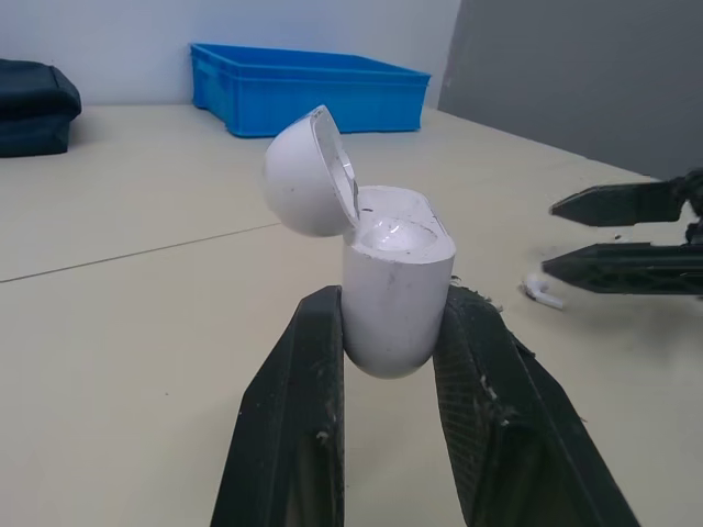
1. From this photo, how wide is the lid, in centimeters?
1.8 cm
